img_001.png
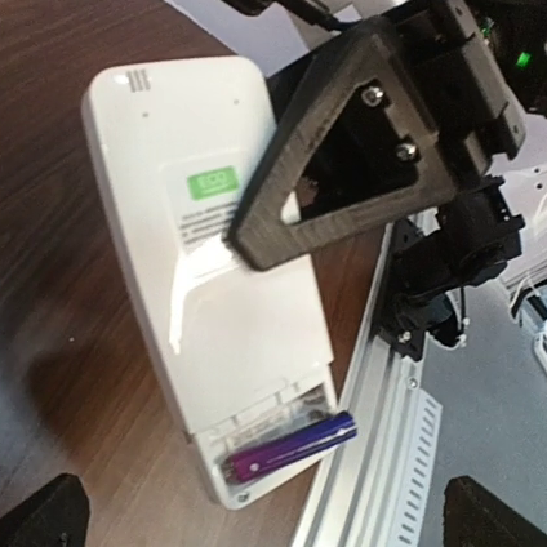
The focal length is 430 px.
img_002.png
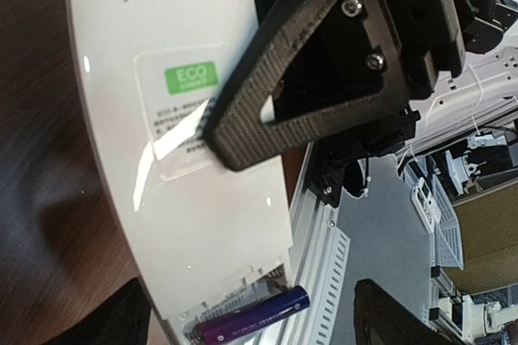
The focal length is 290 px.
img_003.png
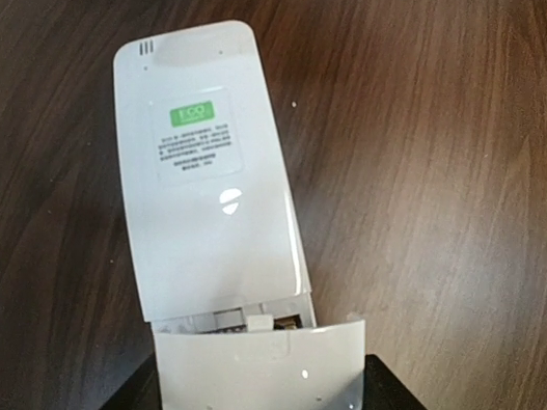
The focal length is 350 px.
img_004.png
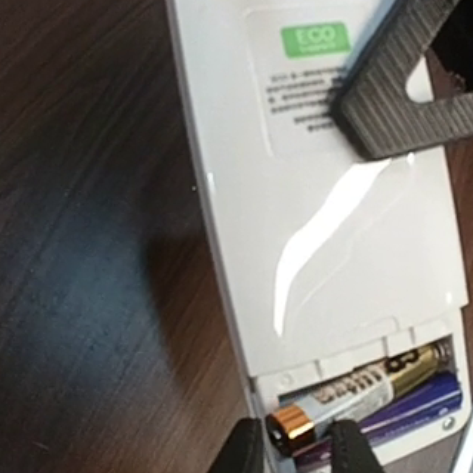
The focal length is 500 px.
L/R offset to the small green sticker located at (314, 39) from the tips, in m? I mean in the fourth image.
My estimate is 0.003 metres to the right.
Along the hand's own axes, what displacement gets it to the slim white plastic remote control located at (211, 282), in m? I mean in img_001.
The fingertips need to go 0.015 metres to the left, 0.039 metres up and 0.041 metres forward.
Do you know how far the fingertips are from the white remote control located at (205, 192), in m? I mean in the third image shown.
Approximately 0.058 metres.
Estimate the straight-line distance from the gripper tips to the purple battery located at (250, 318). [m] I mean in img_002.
0.008 metres from the fingertips.
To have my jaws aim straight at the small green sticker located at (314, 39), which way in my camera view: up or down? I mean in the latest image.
Up, in the image.
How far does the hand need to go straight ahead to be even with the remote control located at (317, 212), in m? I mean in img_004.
Looks like 0.023 metres.
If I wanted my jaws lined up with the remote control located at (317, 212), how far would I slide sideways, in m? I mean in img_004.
It comes to 0.003 metres to the right.
